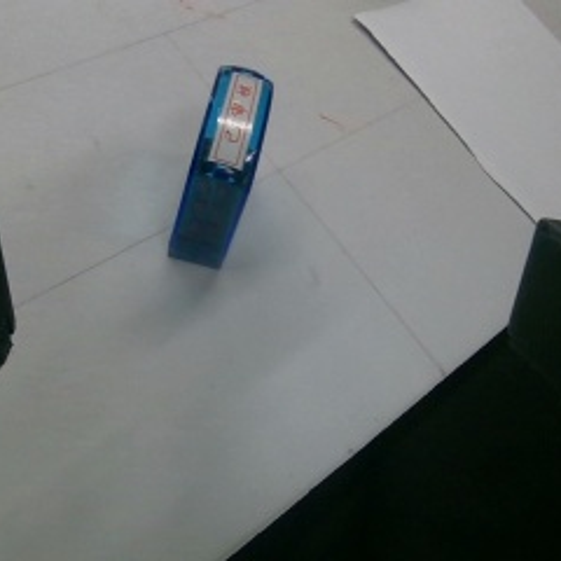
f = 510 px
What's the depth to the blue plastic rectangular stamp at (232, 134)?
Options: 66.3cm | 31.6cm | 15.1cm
15.1cm
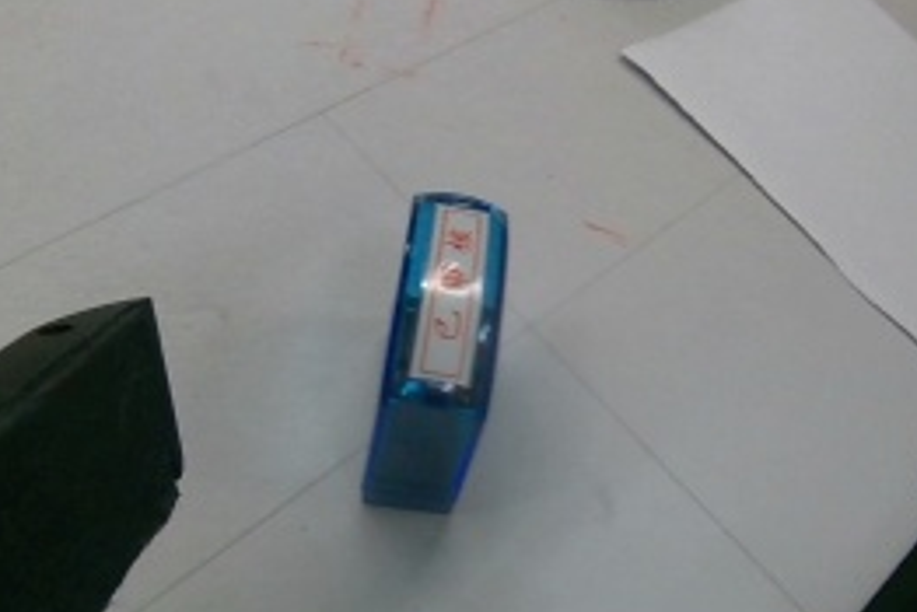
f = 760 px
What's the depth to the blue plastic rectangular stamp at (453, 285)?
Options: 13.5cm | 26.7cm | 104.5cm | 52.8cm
13.5cm
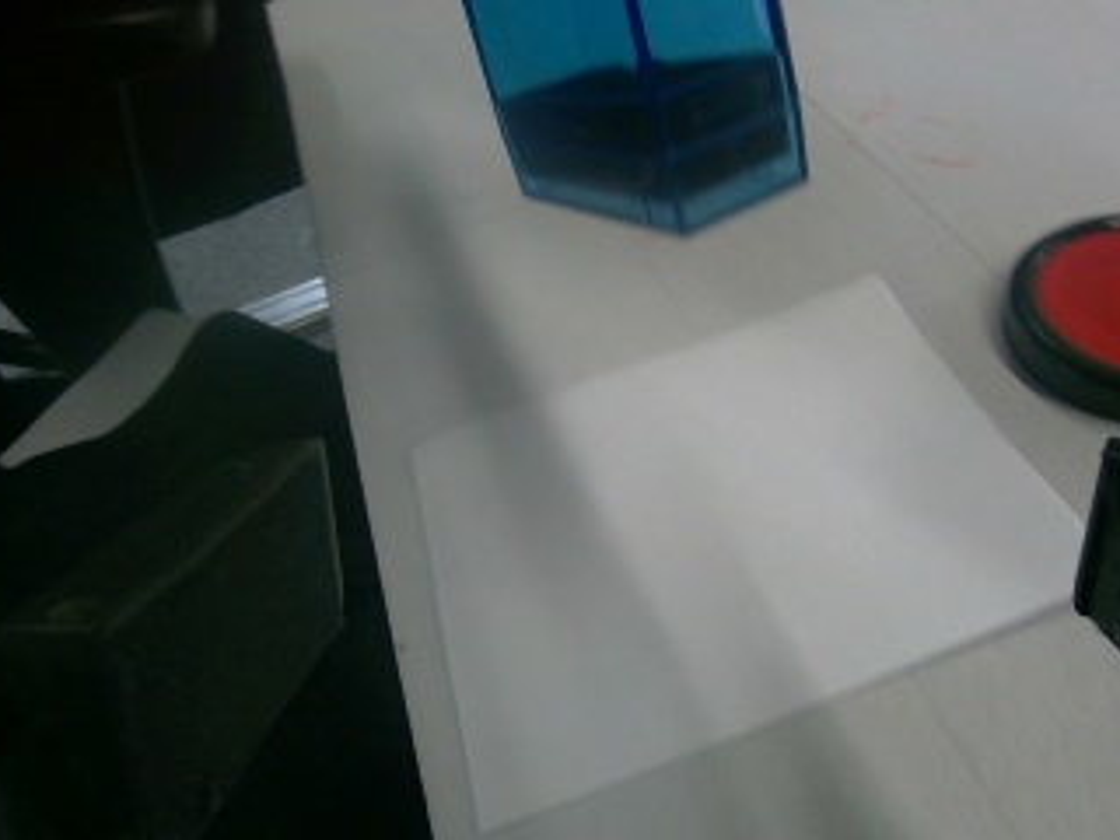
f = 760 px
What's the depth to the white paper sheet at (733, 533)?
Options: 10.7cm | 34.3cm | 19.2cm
19.2cm
